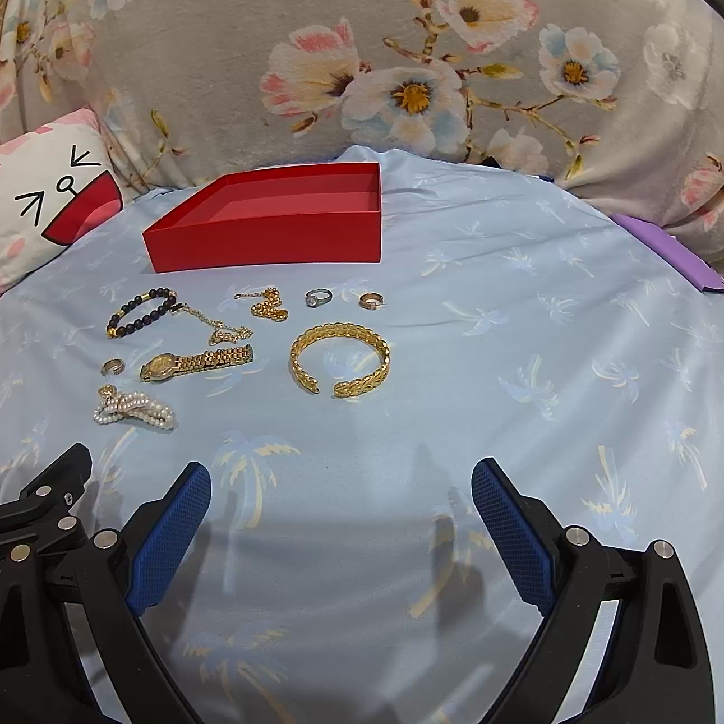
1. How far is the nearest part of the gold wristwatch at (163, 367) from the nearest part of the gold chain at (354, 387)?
Around 25 millimetres.
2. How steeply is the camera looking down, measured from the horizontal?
Around 42 degrees.
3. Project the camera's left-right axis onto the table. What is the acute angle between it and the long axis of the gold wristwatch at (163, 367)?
Around 8 degrees.
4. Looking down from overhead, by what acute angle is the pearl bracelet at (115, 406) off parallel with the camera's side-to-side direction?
Around 0 degrees.
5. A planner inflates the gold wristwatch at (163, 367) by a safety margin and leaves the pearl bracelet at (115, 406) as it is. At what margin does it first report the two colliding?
Around 20 millimetres.
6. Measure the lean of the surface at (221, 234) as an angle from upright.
Around 1 degree.
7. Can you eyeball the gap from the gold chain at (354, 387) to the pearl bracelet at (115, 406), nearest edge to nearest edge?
Around 73 millimetres.
